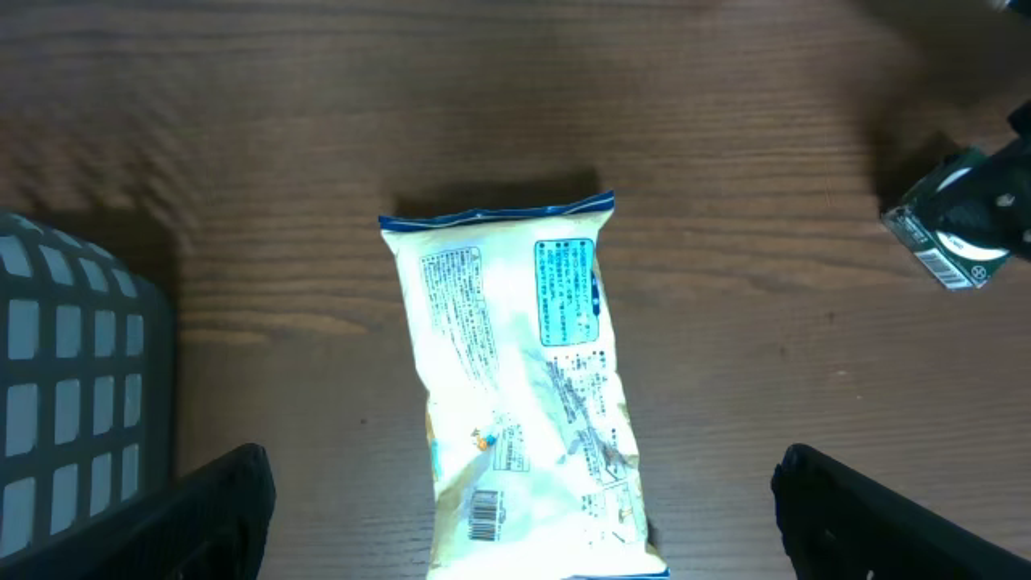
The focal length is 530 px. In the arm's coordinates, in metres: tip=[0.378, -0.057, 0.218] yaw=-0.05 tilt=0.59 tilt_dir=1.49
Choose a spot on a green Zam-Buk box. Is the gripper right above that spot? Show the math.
Green Zam-Buk box: pixel (960, 263)
Spot straight below the gripper: (511, 401)
Error right in the picture: about 0.261 m
Error up in the picture: about 0.078 m
Picture right, in the arm's axes = (cos(yaw), sin(yaw)) = (cos(-0.05), sin(-0.05)) = (0.999, -0.050)
Picture up, in the arm's axes = (-sin(yaw), cos(yaw)) = (0.050, 0.999)
Move = error right * picture right + error up * picture up = 0.261 * (0.999, -0.050) + 0.078 * (0.050, 0.999) = (0.265, 0.065) m
Target = tip + move = (0.378, -0.057) + (0.265, 0.065) = (0.643, 0.008) m
Distance to move = sqrt(0.265^2 + 0.065^2) = 0.273 m
Lined up (within 0.02 m)? 0.273 >= 0.02, so no
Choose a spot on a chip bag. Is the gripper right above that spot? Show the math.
Chip bag: pixel (542, 521)
Spot straight below the gripper: (511, 401)
Error right in the picture: about 0.016 m
Error up in the picture: about -0.060 m
Picture right, in the arm's axes = (cos(yaw), sin(yaw)) = (cos(-0.05), sin(-0.05)) = (0.999, -0.050)
Picture up, in the arm's axes = (-sin(yaw), cos(yaw)) = (0.050, 0.999)
Move = error right * picture right + error up * picture up = 0.016 * (0.999, -0.050) + (-0.060) * (0.050, 0.999) = (0.013, -0.061) m
Target = tip + move = (0.378, -0.057) + (0.013, -0.061) = (0.391, -0.118) m
Distance to move = sqrt(0.013^2 + (-0.061)^2) = 0.062 m
Lined up (within 0.02 m)? 0.062 >= 0.02, so no
